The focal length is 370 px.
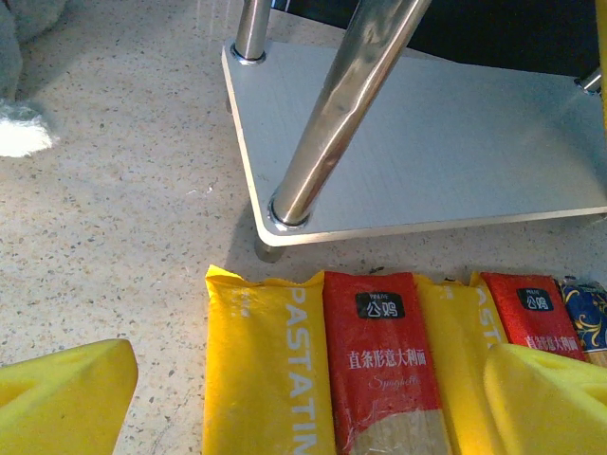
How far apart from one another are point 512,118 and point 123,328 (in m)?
0.42

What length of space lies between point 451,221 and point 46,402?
288 mm

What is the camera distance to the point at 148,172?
309mm

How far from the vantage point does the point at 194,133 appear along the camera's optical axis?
34.2 centimetres

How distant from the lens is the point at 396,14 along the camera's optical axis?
0.12 metres

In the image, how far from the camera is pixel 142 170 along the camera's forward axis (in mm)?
308

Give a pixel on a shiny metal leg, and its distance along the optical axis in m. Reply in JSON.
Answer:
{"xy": [351, 103], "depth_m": 0.155}

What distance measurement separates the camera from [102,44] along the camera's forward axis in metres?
0.36

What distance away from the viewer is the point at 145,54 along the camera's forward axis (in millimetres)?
371

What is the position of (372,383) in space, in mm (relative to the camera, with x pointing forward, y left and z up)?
(250, -47, -107)

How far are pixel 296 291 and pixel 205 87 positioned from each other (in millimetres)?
235

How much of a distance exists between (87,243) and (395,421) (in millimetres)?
249

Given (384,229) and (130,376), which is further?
(384,229)

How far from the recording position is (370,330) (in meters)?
0.27

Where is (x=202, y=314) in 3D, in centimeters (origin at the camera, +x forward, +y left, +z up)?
(26.7, 7.3, -6.3)

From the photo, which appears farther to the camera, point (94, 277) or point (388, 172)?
point (388, 172)

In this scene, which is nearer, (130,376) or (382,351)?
(130,376)

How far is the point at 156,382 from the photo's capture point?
0.24m
